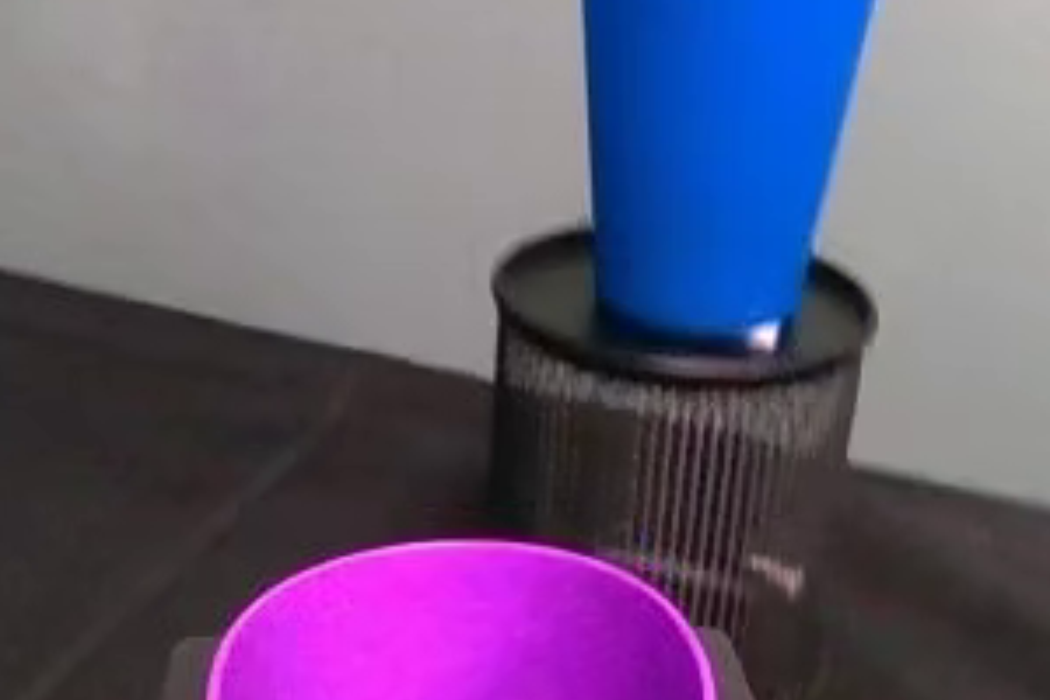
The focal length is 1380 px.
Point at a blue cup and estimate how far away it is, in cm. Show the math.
Position in the image: (722, 15)
Endpoints: (589, 127), (841, 127)
Size in the image = 841 - 589 = 252 px
Real size ≈ 5.0 cm
Distance from the camera = focal length · real size / size in the image = 1380 · 5.0 / 252 = 27.4 cm
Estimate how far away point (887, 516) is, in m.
0.397
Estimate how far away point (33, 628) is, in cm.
34.5
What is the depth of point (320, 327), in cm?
84.4
